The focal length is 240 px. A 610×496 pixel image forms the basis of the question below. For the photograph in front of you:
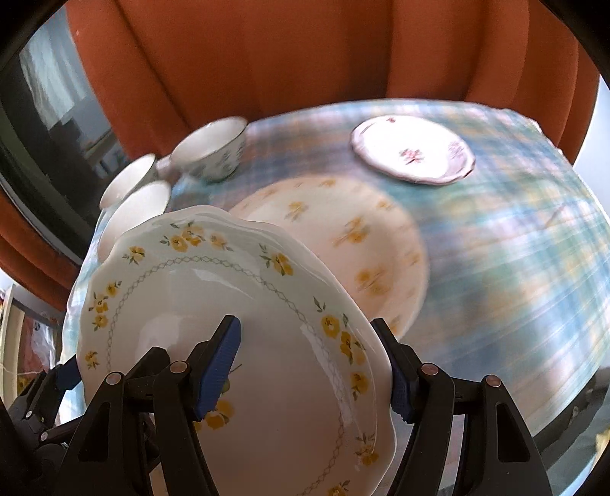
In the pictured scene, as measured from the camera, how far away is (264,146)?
366 millimetres

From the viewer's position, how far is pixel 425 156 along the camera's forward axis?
0.934 ft

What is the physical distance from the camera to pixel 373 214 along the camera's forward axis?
21.2cm

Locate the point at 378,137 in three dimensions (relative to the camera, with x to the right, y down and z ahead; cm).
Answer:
(11.3, -18.7, 30.7)

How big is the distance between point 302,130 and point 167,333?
387mm

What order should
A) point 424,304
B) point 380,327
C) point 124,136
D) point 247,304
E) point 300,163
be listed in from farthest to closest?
point 124,136 > point 300,163 > point 424,304 > point 247,304 > point 380,327

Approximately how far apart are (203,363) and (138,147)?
577mm

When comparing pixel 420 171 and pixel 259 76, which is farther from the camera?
pixel 259 76

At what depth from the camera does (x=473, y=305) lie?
0.177 m

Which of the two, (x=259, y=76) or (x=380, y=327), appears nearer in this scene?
(x=380, y=327)

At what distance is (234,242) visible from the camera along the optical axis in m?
0.109

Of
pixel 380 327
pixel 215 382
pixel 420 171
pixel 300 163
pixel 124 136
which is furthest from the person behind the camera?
pixel 124 136

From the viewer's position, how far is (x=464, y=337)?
165mm

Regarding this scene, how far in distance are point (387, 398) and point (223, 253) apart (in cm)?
10.0

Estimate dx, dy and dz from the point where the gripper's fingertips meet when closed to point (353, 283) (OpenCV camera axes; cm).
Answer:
(4.2, -1.7, 7.1)

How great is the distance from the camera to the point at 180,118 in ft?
1.195

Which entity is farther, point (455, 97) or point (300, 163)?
point (455, 97)

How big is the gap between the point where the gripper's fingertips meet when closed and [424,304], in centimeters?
12.3

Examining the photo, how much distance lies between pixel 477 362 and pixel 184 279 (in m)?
0.237

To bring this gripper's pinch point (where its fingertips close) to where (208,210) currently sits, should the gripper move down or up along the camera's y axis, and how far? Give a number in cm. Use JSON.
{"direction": "up", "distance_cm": 6.2}

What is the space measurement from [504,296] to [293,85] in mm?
482

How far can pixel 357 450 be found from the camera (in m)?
0.076

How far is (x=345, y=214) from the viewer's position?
0.754 ft

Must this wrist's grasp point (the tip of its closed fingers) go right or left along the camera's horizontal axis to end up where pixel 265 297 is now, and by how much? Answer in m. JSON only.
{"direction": "left", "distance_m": 0.020}

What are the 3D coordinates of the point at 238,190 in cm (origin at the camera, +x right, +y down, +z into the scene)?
(-9.0, -9.9, 31.1)

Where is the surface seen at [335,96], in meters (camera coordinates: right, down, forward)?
(0.066, -0.341, 0.397)

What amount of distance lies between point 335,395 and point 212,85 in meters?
0.494
